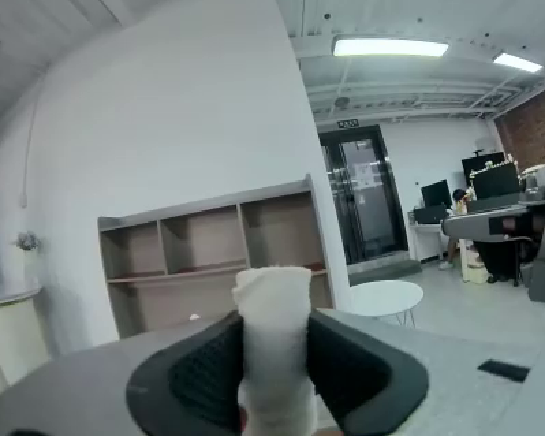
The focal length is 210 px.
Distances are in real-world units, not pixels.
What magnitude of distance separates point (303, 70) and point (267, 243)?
2.350 m

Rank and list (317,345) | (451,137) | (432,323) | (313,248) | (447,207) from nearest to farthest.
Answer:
(317,345)
(313,248)
(432,323)
(447,207)
(451,137)

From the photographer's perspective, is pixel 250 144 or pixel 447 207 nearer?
pixel 250 144

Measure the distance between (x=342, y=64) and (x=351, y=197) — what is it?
2.230 metres

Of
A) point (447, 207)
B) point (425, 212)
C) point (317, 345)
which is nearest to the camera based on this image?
point (317, 345)

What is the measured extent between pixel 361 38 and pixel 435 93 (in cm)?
267.2

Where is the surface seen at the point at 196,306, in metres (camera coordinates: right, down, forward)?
(-0.324, 0.382, 0.815)

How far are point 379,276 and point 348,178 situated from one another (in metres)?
1.811

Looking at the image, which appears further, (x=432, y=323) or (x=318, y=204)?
(x=432, y=323)

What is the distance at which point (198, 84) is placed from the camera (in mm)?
869

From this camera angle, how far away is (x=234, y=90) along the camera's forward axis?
33.69 inches

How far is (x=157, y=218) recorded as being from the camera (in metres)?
0.702

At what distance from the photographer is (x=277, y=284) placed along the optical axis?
0.105 meters

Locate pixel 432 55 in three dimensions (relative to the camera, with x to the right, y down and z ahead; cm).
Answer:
(158.6, -158.4, 139.3)

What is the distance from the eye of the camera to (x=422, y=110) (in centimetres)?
318.6

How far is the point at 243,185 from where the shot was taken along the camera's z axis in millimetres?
827

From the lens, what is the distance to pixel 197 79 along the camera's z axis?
0.871 m

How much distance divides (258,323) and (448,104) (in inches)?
204.25

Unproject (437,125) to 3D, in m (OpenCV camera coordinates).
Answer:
(3.550, -1.958, 3.496)

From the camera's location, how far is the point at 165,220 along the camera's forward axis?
0.730 meters

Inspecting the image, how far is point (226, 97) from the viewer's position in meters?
0.855

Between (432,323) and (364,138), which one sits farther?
(364,138)

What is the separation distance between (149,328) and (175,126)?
0.962m
